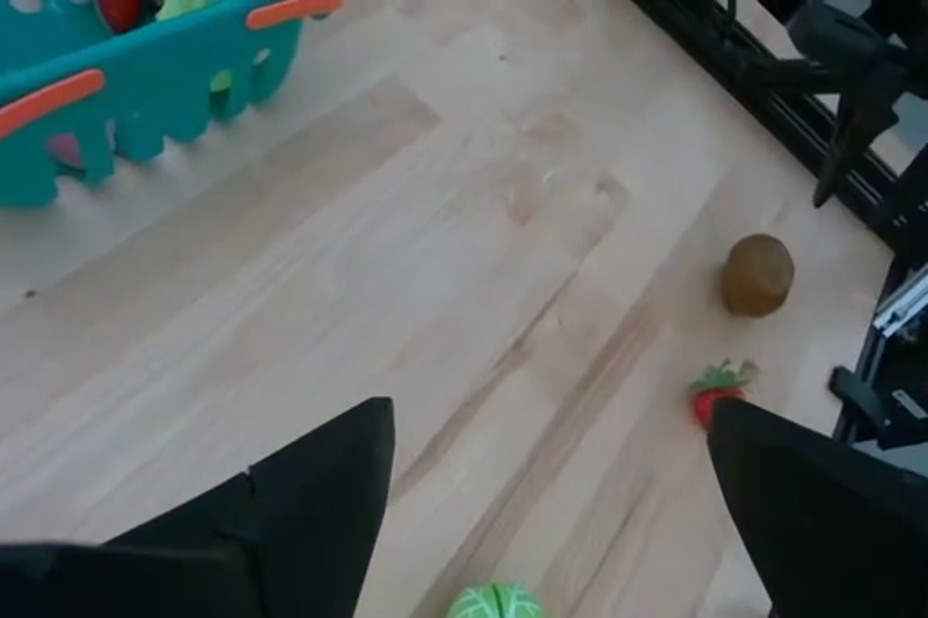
Prompt: Which wording, closer to or farther from, turns 'the small red toy strawberry near <719, 384> is ___ the lens than the green ball near <496, 615>' into a correct statement?
Response: farther from

Prompt: Measuring how far the green ball near <496, 615> is from the small red toy strawberry near <719, 384>, with the tape's end hooked on the small red toy strawberry near <719, 384>, which way does the tape run across the photo: right or left?
Response: left

Prompt: If you read the image row by row starting at the top edge, which of the green ball near <496, 615> or the small red toy strawberry near <719, 384> comes up first?
Response: the small red toy strawberry

Prompt: If the green ball near <496, 615> is handed over to where the small red toy strawberry near <719, 384> sits, which way does it travel in the image, right or left?
Response: right

Prompt: Would `dist(the green ball near <496, 615>) < dist(the small red toy strawberry near <719, 384>)` evaluate to true, with dist measured from the camera?
Response: yes

